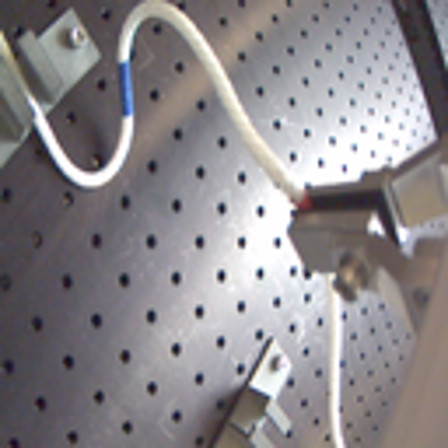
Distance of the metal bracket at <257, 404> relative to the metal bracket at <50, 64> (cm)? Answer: The 3D distance between the metal bracket at <50, 64> and the metal bracket at <257, 404> comes to 21.5 cm.
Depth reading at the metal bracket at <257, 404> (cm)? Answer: The camera is separated from the metal bracket at <257, 404> by 25.6 cm.
